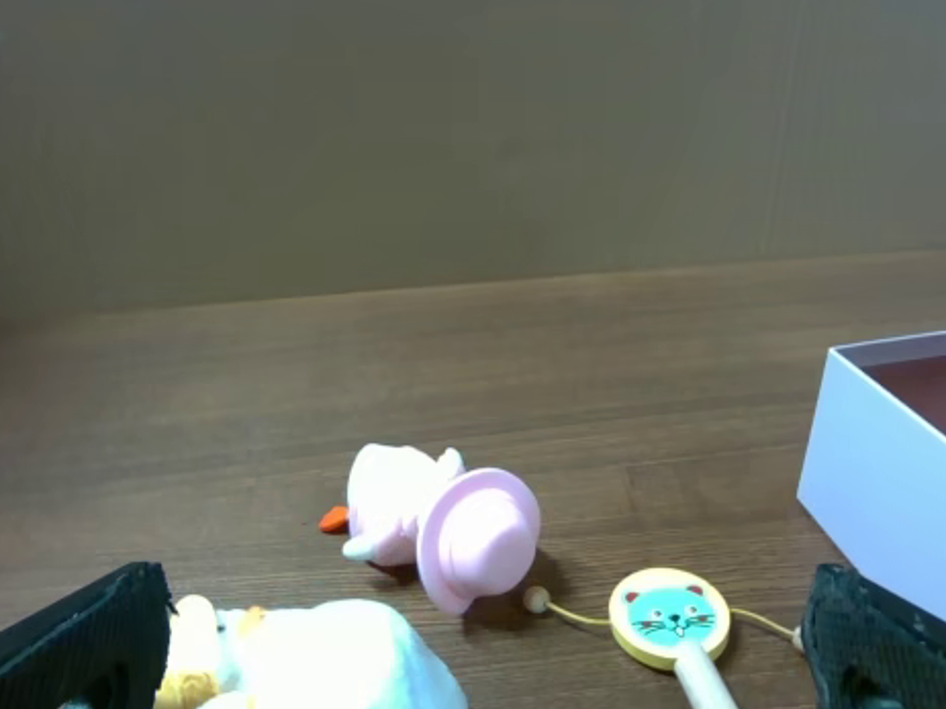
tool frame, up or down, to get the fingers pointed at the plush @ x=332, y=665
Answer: In the gripper's own frame, pointing straight at the plush @ x=332, y=665 requires the gripper to move down.
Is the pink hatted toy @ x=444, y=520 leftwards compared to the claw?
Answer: Yes.
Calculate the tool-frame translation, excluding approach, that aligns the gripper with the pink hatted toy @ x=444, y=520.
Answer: You'd move 1.9 centimetres to the left and 11.1 centimetres down.
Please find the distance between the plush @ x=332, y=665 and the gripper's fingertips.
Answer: About 14.0 centimetres from the plush @ x=332, y=665.
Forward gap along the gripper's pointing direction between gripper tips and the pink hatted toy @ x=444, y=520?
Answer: Estimated 15.2 centimetres.
